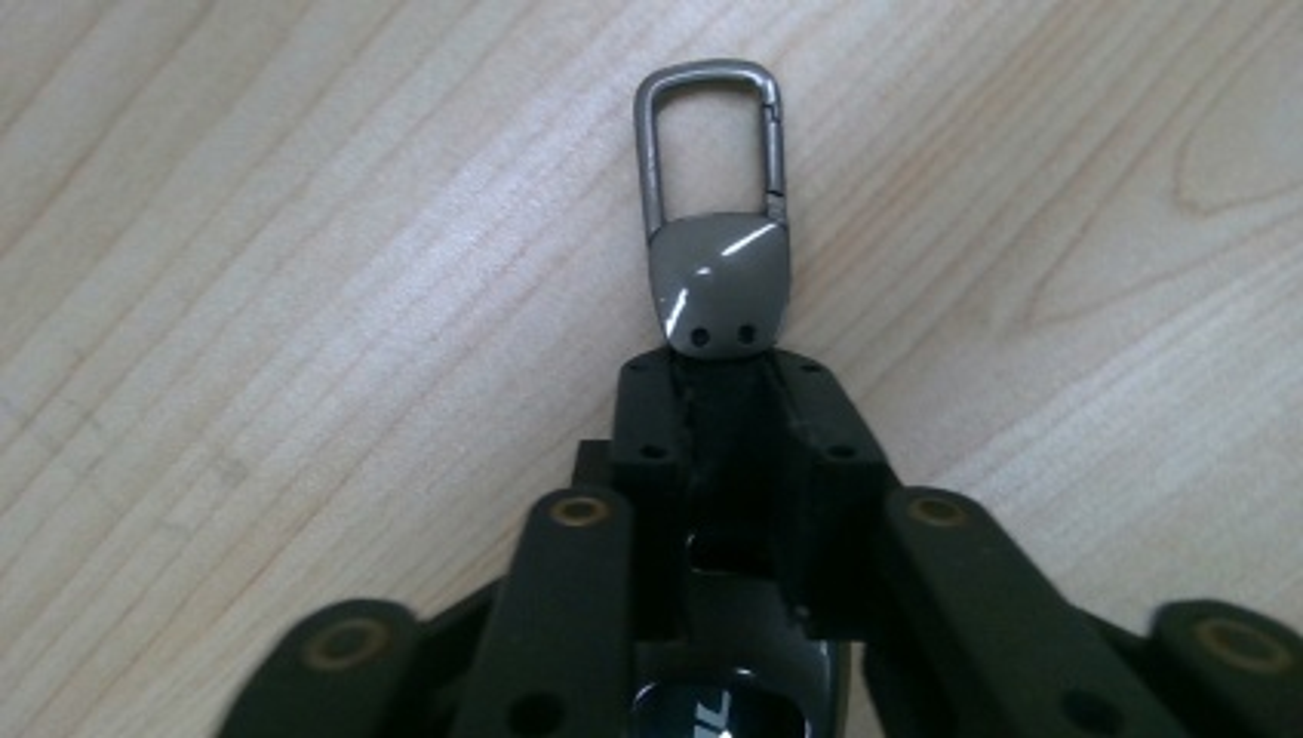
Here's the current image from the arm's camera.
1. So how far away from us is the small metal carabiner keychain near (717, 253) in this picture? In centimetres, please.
Around 8.4 cm
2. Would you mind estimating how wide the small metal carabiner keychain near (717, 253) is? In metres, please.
Around 0.021 m
